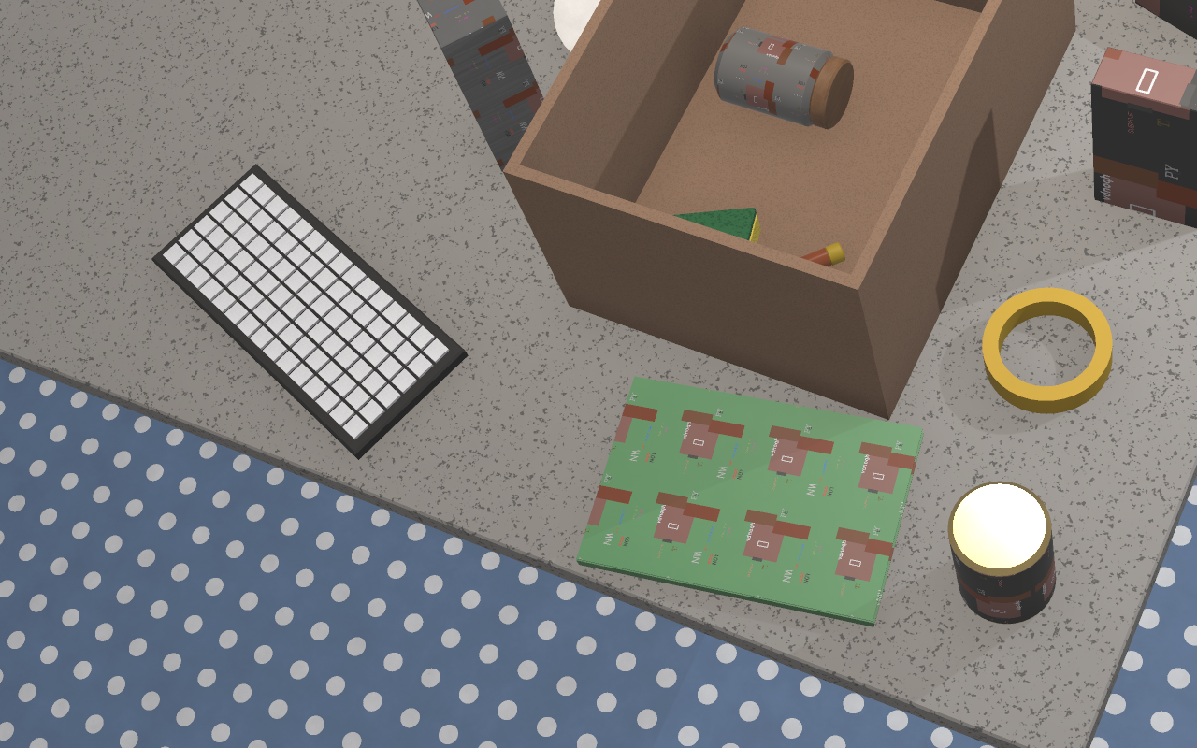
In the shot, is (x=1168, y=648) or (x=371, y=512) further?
(x=371, y=512)

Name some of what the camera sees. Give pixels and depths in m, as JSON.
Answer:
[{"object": "book", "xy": [753, 499], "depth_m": 1.684}]

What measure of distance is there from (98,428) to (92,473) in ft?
0.217

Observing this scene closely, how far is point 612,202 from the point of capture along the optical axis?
1.590m

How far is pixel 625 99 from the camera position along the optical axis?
1.756 metres

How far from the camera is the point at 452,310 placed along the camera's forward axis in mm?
1840

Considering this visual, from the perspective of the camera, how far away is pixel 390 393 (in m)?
1.797

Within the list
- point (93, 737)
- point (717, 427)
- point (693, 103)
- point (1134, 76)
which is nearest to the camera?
point (1134, 76)

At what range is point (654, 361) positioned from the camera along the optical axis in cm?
177.3

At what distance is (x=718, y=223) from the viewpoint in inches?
69.82

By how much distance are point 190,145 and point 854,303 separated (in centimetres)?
74.8

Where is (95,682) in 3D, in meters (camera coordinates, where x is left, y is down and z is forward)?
(0.635, 0.389, 2.664)

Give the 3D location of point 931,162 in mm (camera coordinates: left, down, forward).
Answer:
(-248, -158, 1569)

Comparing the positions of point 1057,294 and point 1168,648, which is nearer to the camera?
point 1057,294

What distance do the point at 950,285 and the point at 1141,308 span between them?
0.503 feet

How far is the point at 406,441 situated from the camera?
5.879 feet

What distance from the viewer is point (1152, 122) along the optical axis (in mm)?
1608

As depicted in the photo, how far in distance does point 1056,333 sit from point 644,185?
38.4 cm
